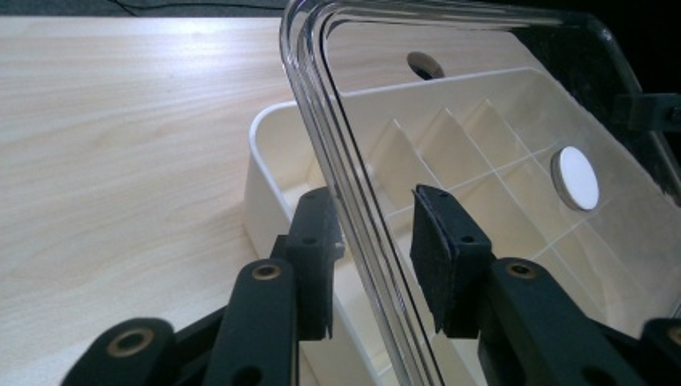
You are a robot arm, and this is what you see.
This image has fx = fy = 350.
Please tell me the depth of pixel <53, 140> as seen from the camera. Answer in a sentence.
Pixel <53, 140> lies at roughly 19.9 centimetres from the camera.

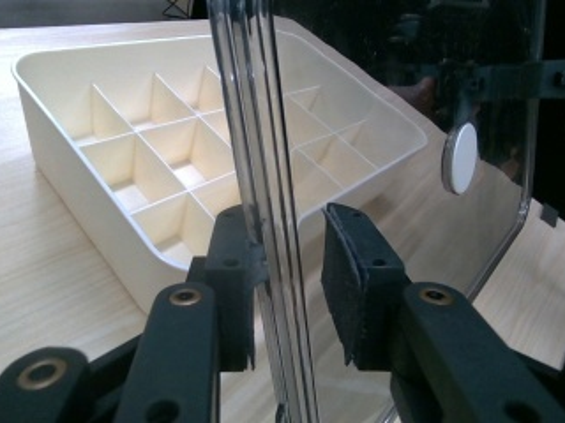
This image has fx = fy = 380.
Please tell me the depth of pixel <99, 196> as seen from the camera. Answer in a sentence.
Pixel <99, 196> lies at roughly 19.9 centimetres from the camera.

